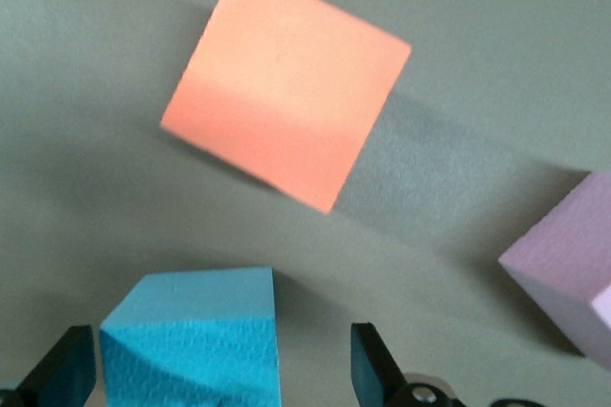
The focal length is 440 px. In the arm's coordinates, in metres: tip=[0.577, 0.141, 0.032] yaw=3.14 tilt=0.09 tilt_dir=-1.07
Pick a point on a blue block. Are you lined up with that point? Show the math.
Blue block: pixel (188, 343)
Spot straight below the gripper: (223, 331)
Gap right in the picture: about -0.008 m
Gap up in the picture: about 0.009 m (measured in the arm's xy plane; from this camera angle, the point appears below the landing spot)
Picture right, in the arm's axes = (cos(yaw), sin(yaw)) = (cos(3.14), sin(3.14)) = (-1.000, 0.002)
Picture up, in the arm's axes = (-sin(yaw), cos(yaw)) = (-0.002, -1.000)
Move = gap right * picture right + gap up * picture up = -0.008 * (-1.000, 0.002) + 0.009 * (-0.002, -1.000) = (0.008, -0.009) m
Goal = tip + move = (0.577, 0.141) + (0.008, -0.009) = (0.585, 0.132) m
Distance to move = sqrt(0.008^2 + (-0.009)^2) = 0.012 m
Lined up (within 0.02 m)? 0.012 < 0.02, so yes
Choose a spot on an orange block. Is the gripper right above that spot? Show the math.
Orange block: pixel (288, 79)
Spot straight below the gripper: (223, 331)
Gap right in the picture: about 0.024 m
Gap up in the picture: about 0.089 m
Picture right, in the arm's axes = (cos(yaw), sin(yaw)) = (cos(3.14), sin(3.14)) = (-1.000, 0.002)
Picture up, in the arm's axes = (-sin(yaw), cos(yaw)) = (-0.002, -1.000)
Move = gap right * picture right + gap up * picture up = 0.024 * (-1.000, 0.002) + 0.089 * (-0.002, -1.000) = (-0.024, -0.089) m
Goal = tip + move = (0.577, 0.141) + (-0.024, -0.089) = (0.553, 0.052) m
Distance to move = sqrt((-0.024)^2 + (-0.089)^2) = 0.092 m
Lined up (within 0.02 m)? 0.092 >= 0.02, so no
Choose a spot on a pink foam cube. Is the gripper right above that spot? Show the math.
Pink foam cube: pixel (559, 261)
Spot straight below the gripper: (223, 331)
Gap right in the picture: about 0.128 m
Gap up in the picture: about 0.024 m
Picture right, in the arm's axes = (cos(yaw), sin(yaw)) = (cos(3.14), sin(3.14)) = (-1.000, 0.002)
Picture up, in the arm's axes = (-sin(yaw), cos(yaw)) = (-0.002, -1.000)
Move = gap right * picture right + gap up * picture up = 0.128 * (-1.000, 0.002) + 0.024 * (-0.002, -1.000) = (-0.128, -0.024) m
Goal = tip + move = (0.577, 0.141) + (-0.128, -0.024) = (0.449, 0.117) m
Distance to move = sqrt((-0.128)^2 + (-0.024)^2) = 0.130 m
Lined up (within 0.02 m)? 0.130 >= 0.02, so no
